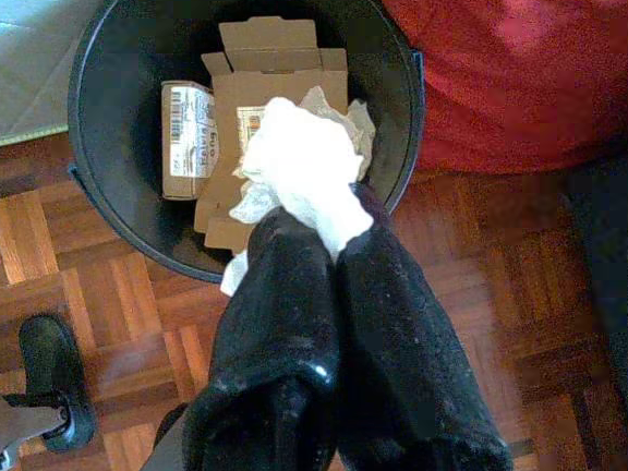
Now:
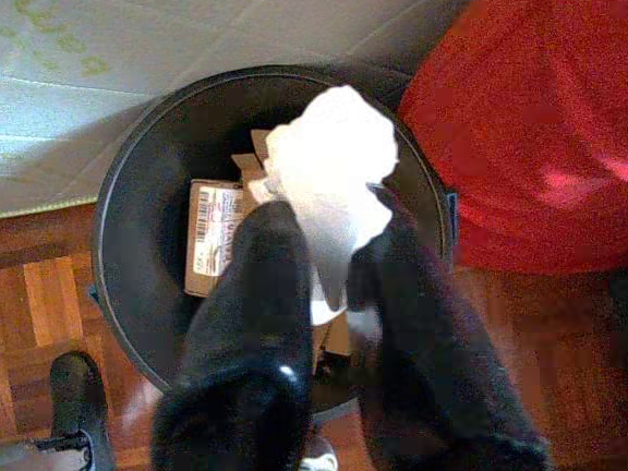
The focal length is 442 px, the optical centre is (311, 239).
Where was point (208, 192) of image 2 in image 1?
[180, 92]
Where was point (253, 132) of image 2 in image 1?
[221, 26]
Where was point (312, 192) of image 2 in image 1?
moved
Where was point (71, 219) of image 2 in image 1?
[36, 151]
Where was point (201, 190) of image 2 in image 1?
[172, 90]
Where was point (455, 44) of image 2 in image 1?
out of view
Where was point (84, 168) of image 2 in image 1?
[48, 80]
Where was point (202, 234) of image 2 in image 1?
[176, 136]
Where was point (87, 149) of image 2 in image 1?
[51, 48]
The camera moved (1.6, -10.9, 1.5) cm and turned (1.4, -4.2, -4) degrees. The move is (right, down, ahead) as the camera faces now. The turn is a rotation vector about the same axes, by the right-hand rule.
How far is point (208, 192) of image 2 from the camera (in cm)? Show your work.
Match in image 1: (180, 92)
Lens distortion: small
Corrected for the turn = (180, 92) rotated by (-1.4, 4.2, 4) degrees = (225, 99)
Shift in y = 99 - 192 = -93 px
Pixels from centre = 99 - 239 = -140 px
Depth = (focal length * move down - pixels from centre * move ahead) / shift = (442 * (-10.9) - (-140) * 1.5) / (-93) = (-4817.8 - (-210)) / (-93) = -4607.8 / (-93) = 49.5 cm
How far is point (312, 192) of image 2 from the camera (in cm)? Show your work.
Match in image 1: it moved, so can't triangulate
Depth: about 7.8 cm
